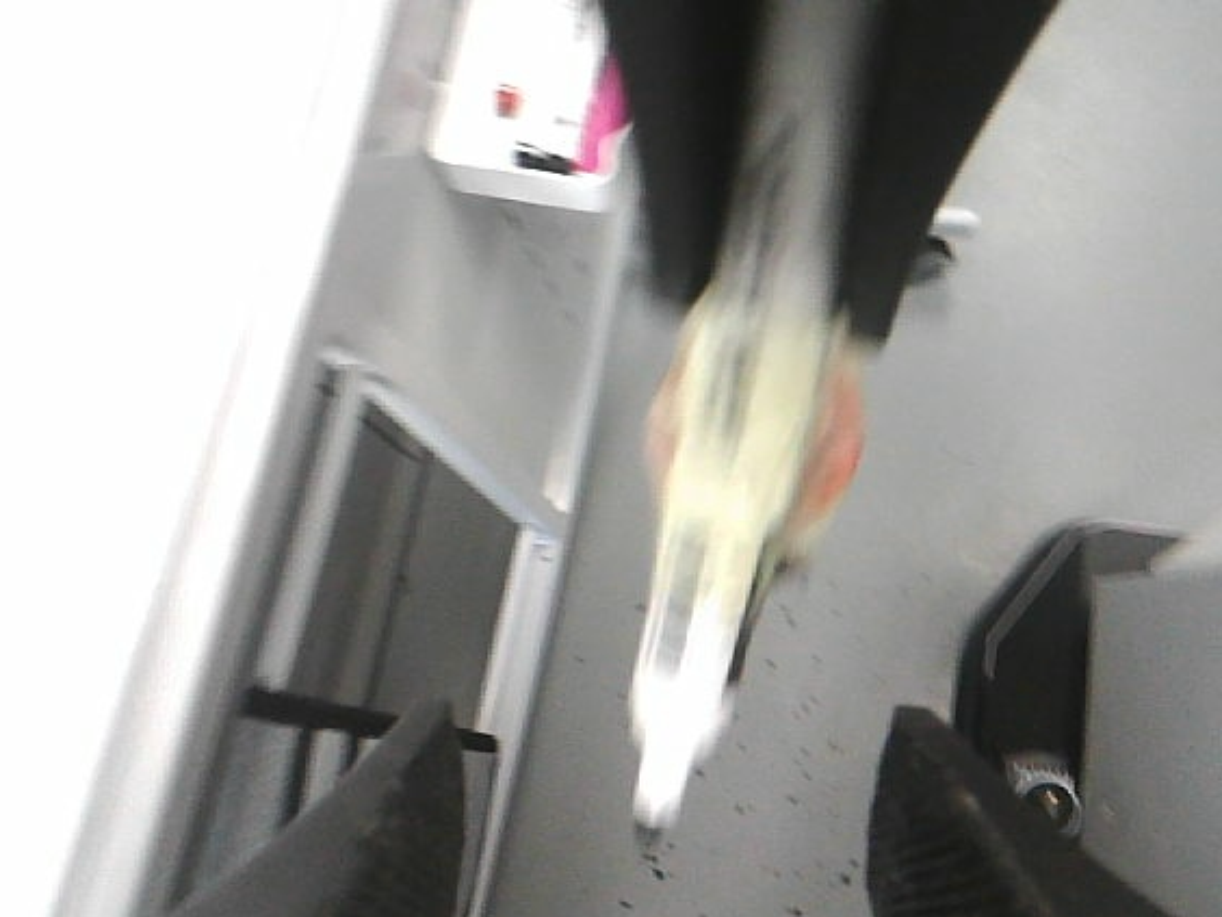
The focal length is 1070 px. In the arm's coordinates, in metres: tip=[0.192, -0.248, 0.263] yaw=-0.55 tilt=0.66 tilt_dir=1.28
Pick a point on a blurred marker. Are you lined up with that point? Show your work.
Blurred marker: at (724, 497)
Going straight down, the gripper lands at: (698, 781)
Gap right in the image ~ 0.005 m
Gap up in the image ~ 0.031 m
Image right, in the arm's axes = (cos(yaw), sin(yaw)) = (cos(-0.55), sin(-0.55)) = (0.853, -0.523)
Image up, in the arm's axes = (-sin(yaw), cos(yaw)) = (0.523, 0.853)
Move = gap right * image right + gap up * image up = 0.005 * (0.853, -0.523) + 0.031 * (0.523, 0.853) = (0.020, 0.024) m
New position = tip + move = (0.192, -0.248) + (0.020, 0.024) = (0.212, -0.224) m
Distance to move = sqrt(0.020**2 + 0.024**2) = 0.031 m
Lined up (within 0.02 m)? 0.031 >= 0.02, so no
